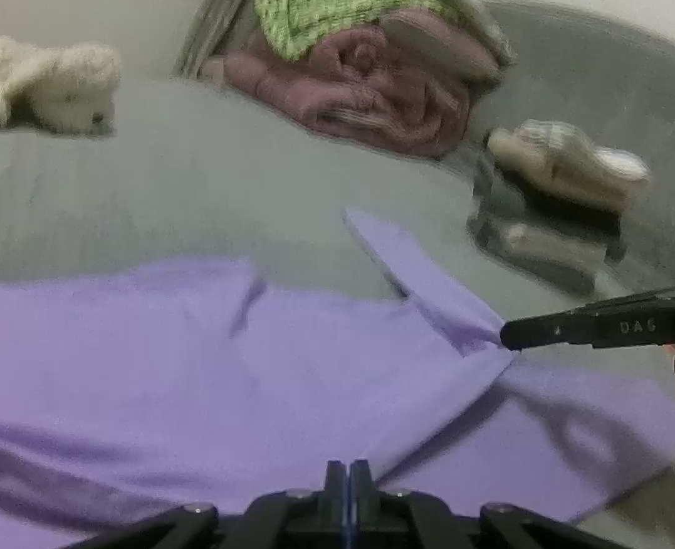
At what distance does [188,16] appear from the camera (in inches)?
84.85

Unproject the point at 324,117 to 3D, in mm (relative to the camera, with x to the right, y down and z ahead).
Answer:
(-30, -371, 1064)

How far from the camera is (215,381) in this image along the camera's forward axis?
0.192 metres

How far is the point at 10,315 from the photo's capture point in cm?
17.4

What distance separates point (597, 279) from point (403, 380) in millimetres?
730

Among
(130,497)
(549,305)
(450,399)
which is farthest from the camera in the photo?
(549,305)

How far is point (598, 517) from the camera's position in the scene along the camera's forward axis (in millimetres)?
207

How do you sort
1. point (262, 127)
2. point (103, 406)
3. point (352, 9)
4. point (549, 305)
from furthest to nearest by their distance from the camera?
1. point (352, 9)
2. point (262, 127)
3. point (549, 305)
4. point (103, 406)

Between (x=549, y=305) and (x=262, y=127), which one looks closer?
(x=549, y=305)

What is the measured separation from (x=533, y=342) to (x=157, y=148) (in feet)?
1.540

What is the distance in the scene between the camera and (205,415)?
17.4cm

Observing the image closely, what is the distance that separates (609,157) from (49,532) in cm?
71.3

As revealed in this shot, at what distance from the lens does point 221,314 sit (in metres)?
0.234

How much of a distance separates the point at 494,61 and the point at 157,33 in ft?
5.811

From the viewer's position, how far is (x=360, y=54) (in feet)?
3.462

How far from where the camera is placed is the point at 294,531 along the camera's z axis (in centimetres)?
8.5

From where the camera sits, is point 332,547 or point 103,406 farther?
point 103,406

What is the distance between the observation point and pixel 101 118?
526 mm

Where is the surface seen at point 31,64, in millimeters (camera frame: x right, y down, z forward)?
(-360, -272, 435)

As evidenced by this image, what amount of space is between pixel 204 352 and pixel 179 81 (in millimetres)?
1237

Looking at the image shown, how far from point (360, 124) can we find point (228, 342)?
3.215ft

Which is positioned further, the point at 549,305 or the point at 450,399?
the point at 549,305

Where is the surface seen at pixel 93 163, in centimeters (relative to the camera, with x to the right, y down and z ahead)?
(-24.0, -12.0, 41.5)
